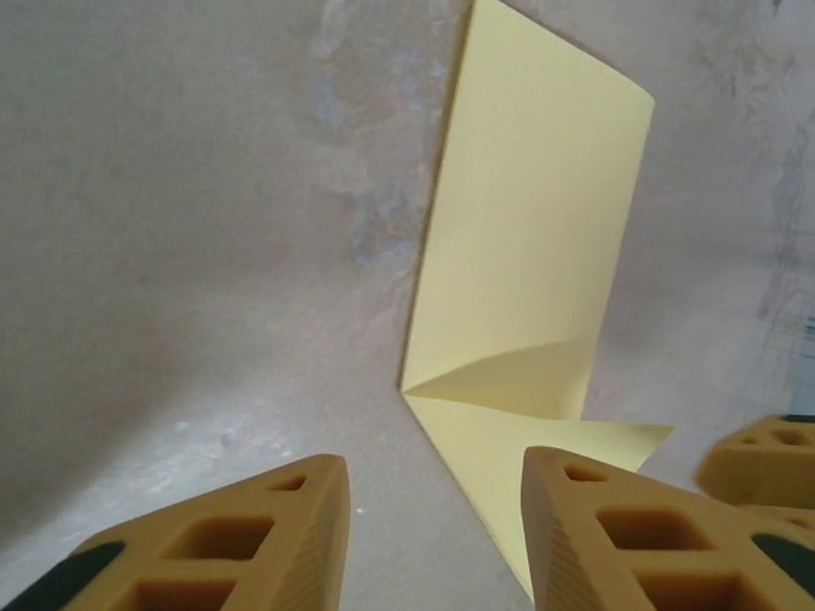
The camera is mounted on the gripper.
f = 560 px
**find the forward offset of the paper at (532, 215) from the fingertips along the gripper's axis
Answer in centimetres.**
9.4 cm

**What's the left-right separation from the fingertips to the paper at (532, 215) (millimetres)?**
right 32 mm

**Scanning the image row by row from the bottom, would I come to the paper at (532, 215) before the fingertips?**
no

